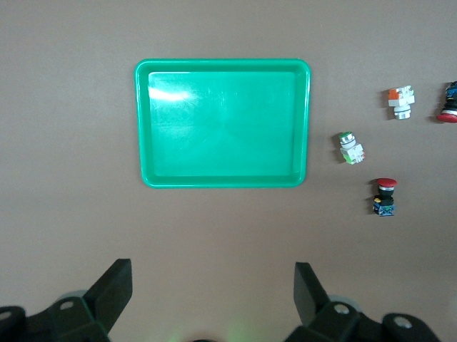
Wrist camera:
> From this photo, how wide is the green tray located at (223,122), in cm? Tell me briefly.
Close to 33.4 cm.
